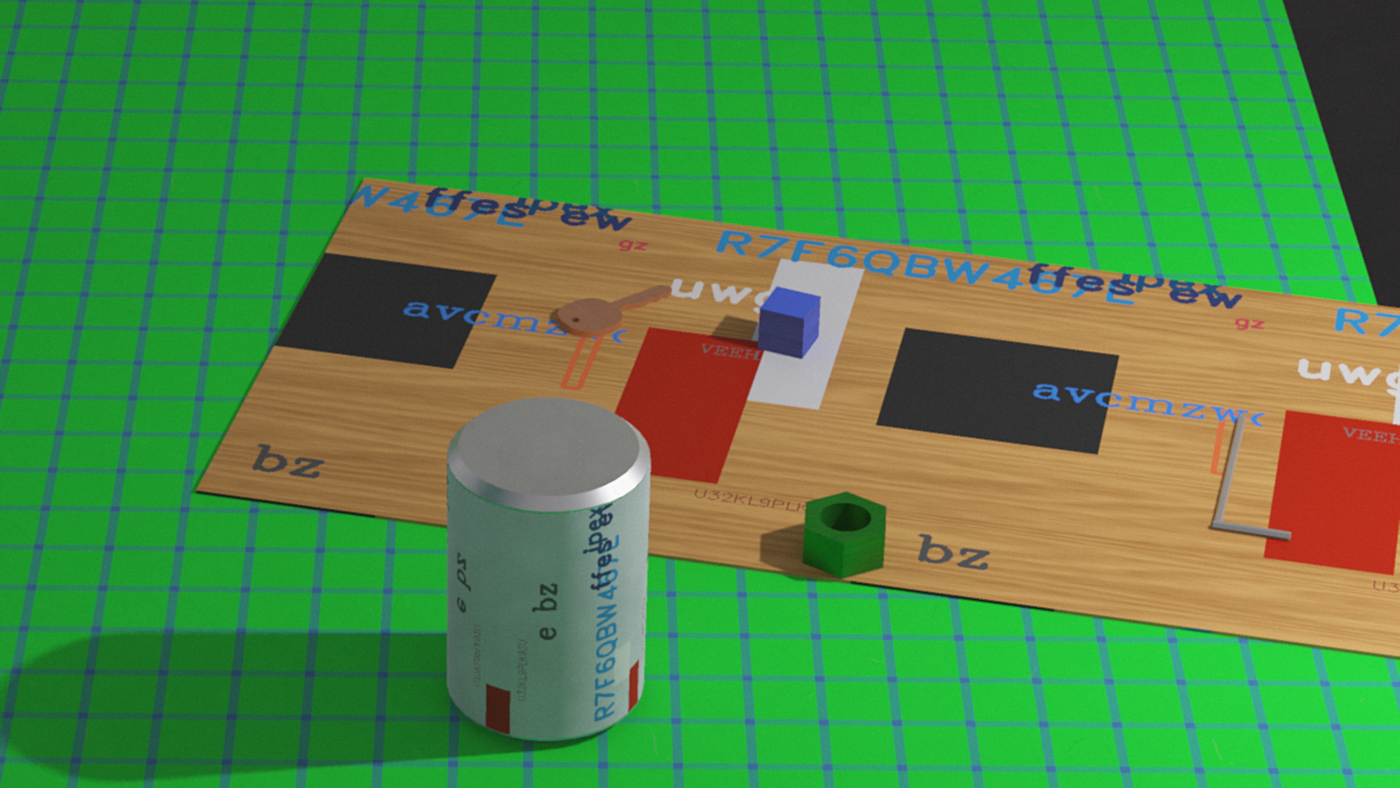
* **lens-to-hex key seen at [1226, 491] distance (metres):** 1.74
* **camera depth of the can seen at [547, 569] (metres):** 1.55
* **the nut seen at [844, 535] depth from viewpoint (metres):** 1.68
* **pixel [481, 495] z distance from camera (metres):** 1.54
* **range pixel [873, 529] to the hex key seen at [1226, 491] (metres):** 0.16
* **direct distance the nut seen at [844, 535]–the can seen at [547, 569] (metres):** 0.18
* **Distance (pixel [229, 537], pixel [495, 660]) (metres):** 0.17
